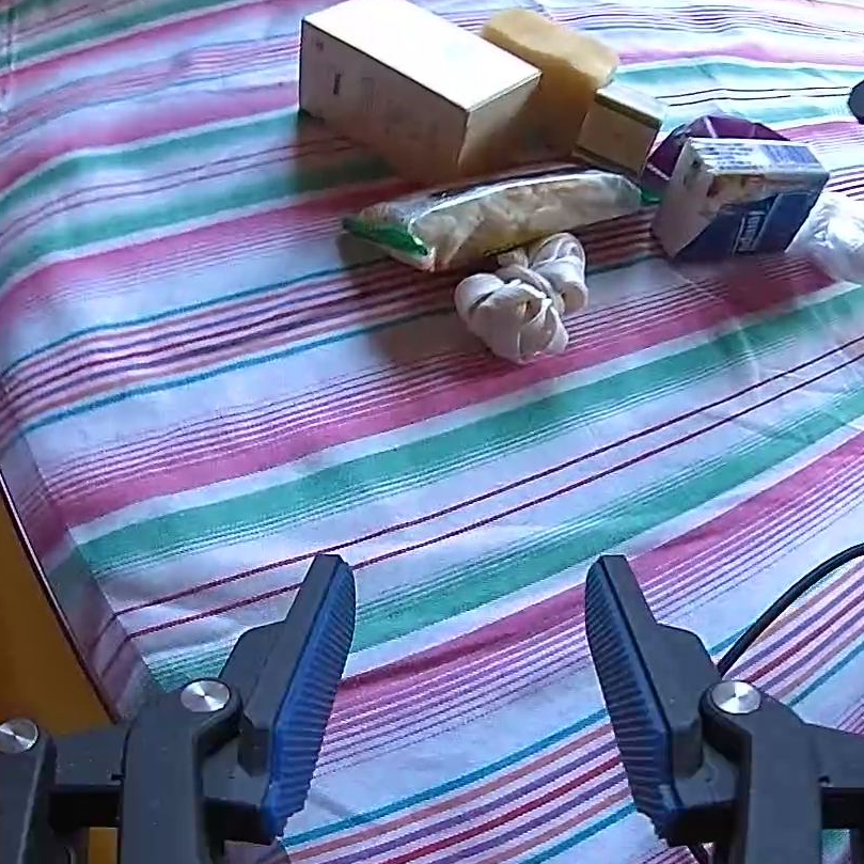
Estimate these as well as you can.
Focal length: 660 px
> the white plastic ball at (x=847, y=242) or the noodle packet at (x=497, y=213) nearer to camera
The noodle packet
> How wide does the noodle packet at (x=497, y=213) measure?
2.6 centimetres
> Tell me how far into the scene the cream box at (x=413, y=84) sits, measured from the camera.
23.8 centimetres
> Give the depth of the yellow block at (x=551, y=50) relative to the camera.
25.9 centimetres
> Say the depth of the blue-and-white pack at (x=743, y=193).
24.4 centimetres
